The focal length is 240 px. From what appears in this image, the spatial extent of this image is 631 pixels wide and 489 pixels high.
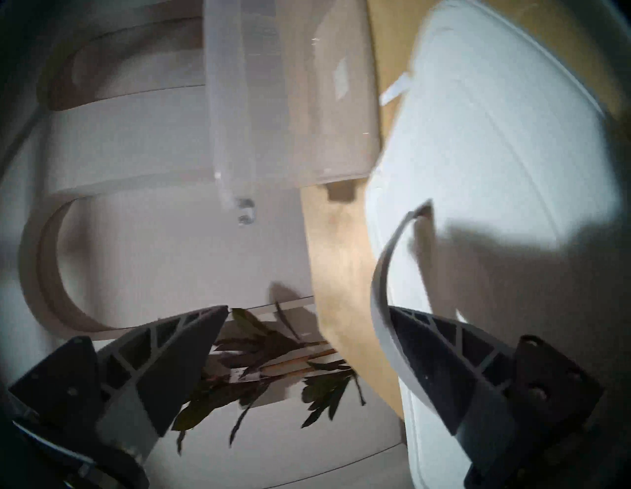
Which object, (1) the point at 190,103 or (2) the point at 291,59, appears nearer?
(2) the point at 291,59

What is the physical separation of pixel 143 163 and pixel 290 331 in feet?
3.82

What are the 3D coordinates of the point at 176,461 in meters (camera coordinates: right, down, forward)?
(-0.855, 1.382, 1.196)

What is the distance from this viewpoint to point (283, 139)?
20.8 centimetres

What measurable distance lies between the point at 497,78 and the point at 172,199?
1.52 meters

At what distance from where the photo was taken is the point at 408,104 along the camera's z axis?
191 millimetres

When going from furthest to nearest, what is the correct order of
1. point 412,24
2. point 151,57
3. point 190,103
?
point 151,57
point 190,103
point 412,24

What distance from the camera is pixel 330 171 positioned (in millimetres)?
236

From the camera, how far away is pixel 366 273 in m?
0.31

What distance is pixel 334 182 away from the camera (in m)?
0.37

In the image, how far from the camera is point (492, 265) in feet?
0.45

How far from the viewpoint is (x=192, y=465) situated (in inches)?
47.99

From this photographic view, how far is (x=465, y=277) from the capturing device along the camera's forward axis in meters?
0.16

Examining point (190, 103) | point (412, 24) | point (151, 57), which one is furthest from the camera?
point (151, 57)

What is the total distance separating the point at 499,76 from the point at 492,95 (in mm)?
12

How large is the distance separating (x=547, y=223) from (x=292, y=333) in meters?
1.20

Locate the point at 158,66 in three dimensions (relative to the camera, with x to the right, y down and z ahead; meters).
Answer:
(-1.015, -1.170, 1.332)

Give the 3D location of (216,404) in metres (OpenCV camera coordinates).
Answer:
(-0.385, 0.651, 0.881)

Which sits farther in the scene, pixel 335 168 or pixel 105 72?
pixel 105 72

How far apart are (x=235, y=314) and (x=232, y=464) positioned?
3.672ft

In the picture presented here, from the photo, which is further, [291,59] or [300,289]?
[300,289]

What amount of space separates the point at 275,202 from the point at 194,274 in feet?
2.10

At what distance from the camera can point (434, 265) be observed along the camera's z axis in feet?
0.62
